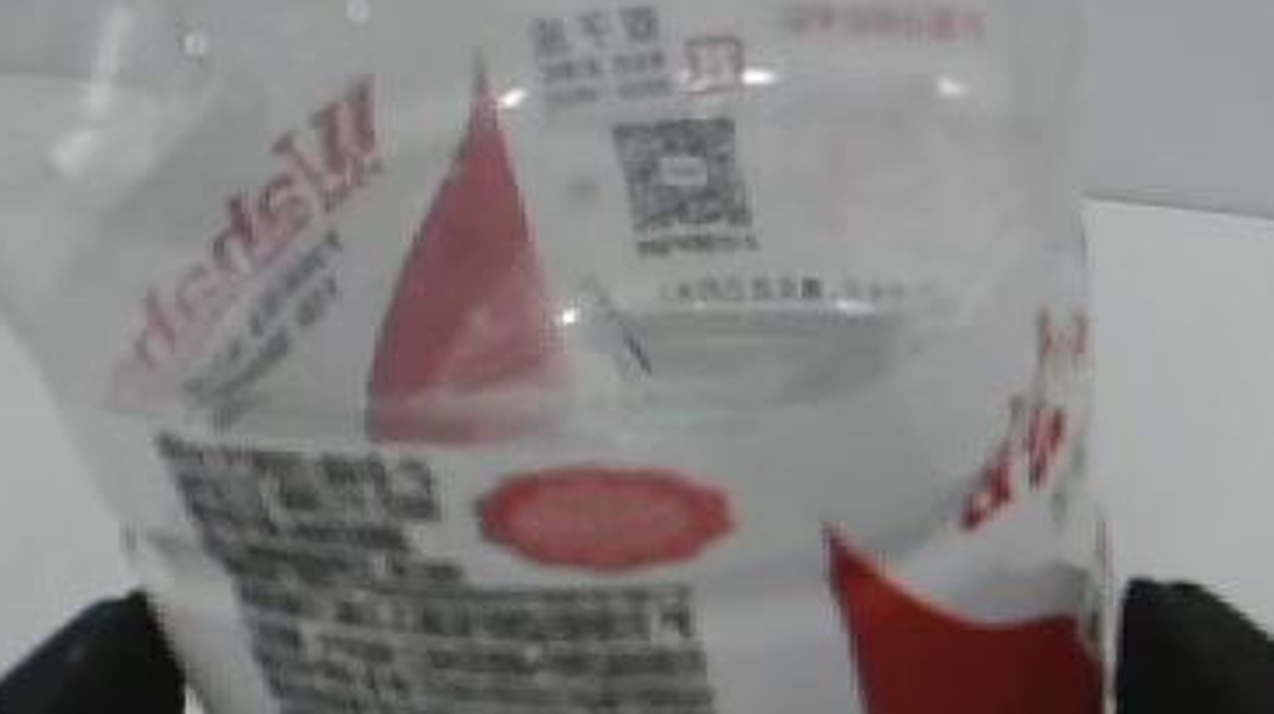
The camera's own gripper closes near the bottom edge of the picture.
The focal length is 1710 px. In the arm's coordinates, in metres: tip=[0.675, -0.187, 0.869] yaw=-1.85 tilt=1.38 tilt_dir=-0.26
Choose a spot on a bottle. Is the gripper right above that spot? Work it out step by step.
Bottle: at (579, 617)
Where the gripper would land: below the image
Error right in the image ≈ -0.001 m
Error up in the image ≈ -0.013 m, ignoring height (the point only appears above the landing spot because of the viewpoint)
Image right, in the arm's axes = (cos(yaw), sin(yaw)) = (cos(-1.85), sin(-1.85)) = (-0.276, -0.961)
Image up, in the arm's axes = (-sin(yaw), cos(yaw)) = (0.961, -0.276)
Move = error right * image right + error up * image up = -0.001 * (-0.276, -0.961) + (-0.013) * (0.961, -0.276) = (-0.012, 0.005) m
Target = tip + move = (0.675, -0.187) + (-0.012, 0.005) = (0.663, -0.182) m
Distance to move = sqrt((-0.012)^2 + 0.005^2) = 0.013 m
Lined up (within 0.02 m)? 0.013 < 0.02, so yes
